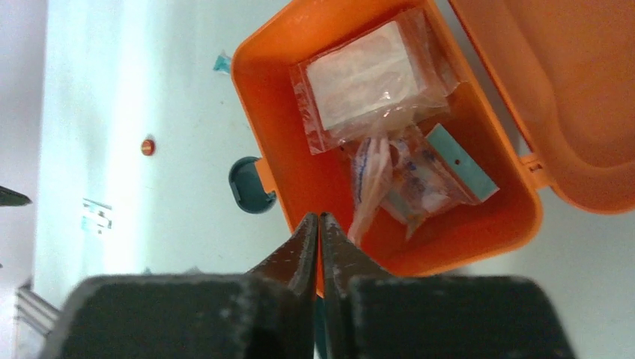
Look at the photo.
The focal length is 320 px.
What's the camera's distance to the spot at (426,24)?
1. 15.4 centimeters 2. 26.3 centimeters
2. 26.3 centimeters

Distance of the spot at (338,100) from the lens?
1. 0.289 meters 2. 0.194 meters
1. 0.289 meters

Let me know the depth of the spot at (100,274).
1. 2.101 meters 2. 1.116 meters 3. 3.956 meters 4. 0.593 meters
4. 0.593 meters

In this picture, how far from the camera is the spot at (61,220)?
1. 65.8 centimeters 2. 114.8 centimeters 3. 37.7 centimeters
1. 65.8 centimeters

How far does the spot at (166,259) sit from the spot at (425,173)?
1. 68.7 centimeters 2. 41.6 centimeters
2. 41.6 centimeters

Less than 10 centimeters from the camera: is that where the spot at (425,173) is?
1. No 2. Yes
1. No

